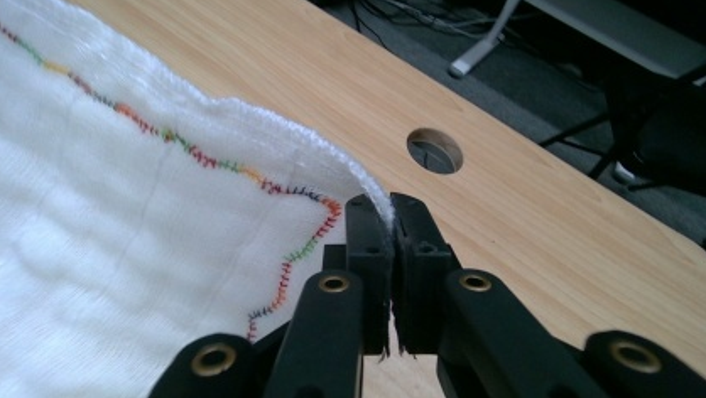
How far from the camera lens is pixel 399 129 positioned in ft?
0.997

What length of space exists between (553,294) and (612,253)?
7.9 cm

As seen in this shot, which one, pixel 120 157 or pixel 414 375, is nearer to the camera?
pixel 120 157

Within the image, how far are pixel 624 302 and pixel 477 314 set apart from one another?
0.894ft

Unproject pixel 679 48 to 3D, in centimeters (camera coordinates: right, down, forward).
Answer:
(134.3, -62.2, 150.0)

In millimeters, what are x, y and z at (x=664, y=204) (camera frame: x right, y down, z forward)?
(1208, 23, 1414)

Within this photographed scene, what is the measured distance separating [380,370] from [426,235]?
0.139 m

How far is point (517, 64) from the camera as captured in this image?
175.9cm

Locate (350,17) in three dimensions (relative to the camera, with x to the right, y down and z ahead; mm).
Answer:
(-11, -810, 1627)

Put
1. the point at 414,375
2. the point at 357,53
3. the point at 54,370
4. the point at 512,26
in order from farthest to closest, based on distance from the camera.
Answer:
1. the point at 512,26
2. the point at 357,53
3. the point at 414,375
4. the point at 54,370

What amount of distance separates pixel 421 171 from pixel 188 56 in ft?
0.674

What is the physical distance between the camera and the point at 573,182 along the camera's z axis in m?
0.324

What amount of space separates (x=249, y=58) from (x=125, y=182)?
0.177m

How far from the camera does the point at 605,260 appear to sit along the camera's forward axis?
28.2 cm

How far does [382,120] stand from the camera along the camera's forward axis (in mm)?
305

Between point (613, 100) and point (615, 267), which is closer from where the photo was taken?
point (615, 267)

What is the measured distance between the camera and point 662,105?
2.873 feet

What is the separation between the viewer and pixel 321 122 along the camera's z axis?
0.286m

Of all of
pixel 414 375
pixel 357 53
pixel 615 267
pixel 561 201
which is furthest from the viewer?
pixel 357 53

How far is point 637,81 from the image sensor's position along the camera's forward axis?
38.17 inches

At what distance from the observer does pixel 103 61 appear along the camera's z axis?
0.163 metres

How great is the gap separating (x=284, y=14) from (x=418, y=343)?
358 millimetres
